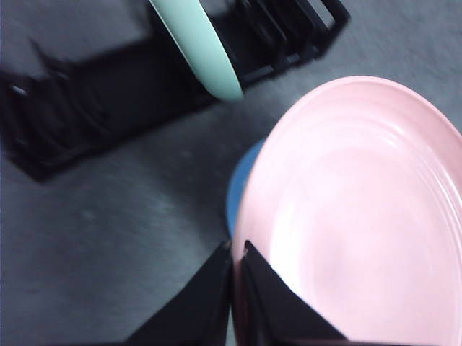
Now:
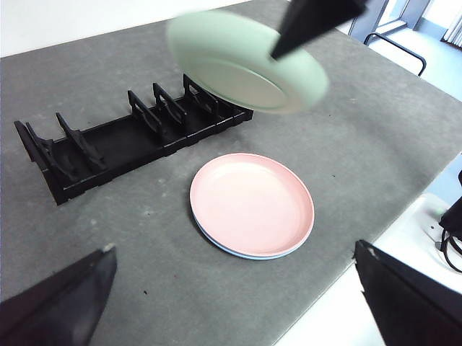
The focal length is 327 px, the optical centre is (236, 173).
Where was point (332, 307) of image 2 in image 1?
out of view
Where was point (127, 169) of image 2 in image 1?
[139, 132]
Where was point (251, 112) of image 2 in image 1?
[327, 48]
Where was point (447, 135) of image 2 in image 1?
out of view
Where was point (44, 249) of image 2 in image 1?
[20, 254]
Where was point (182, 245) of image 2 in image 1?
hidden
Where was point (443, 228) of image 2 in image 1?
out of view
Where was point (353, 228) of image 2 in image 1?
hidden
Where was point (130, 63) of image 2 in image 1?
out of view
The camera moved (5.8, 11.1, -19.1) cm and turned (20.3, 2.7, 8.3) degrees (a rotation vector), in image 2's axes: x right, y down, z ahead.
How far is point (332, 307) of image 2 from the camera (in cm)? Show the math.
In image 1: out of view, so can't triangulate
Estimated depth ≈ 46.3 cm
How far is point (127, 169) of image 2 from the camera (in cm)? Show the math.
In image 1: (139, 132)
Lens distortion: small
Without the rotation = (139, 132) rotated by (-20.3, -2.7, -8.3) degrees = (123, 266)
Disparity in y = 266 - 169 = 97 px
Pixels from centre = 266 - 173 = 93 px
Depth = (focal length * move down - pixels from centre * move ahead) / disparity = (327 * 11.1 - 93 * (-19.1)) / 97 = (3629.7 - (-1776.3)) / 97 = 5406 / 97 = 55.7 cm
